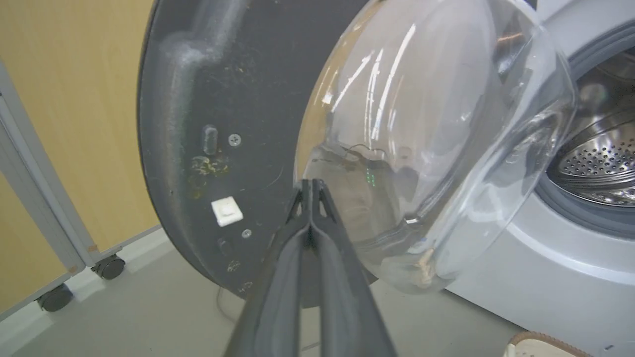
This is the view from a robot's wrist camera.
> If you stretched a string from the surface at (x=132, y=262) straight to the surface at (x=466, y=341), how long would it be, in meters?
0.914
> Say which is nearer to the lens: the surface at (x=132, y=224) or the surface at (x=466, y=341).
surface at (x=466, y=341)
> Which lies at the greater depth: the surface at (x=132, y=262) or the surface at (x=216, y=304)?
surface at (x=132, y=262)
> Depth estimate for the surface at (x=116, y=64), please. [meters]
0.534
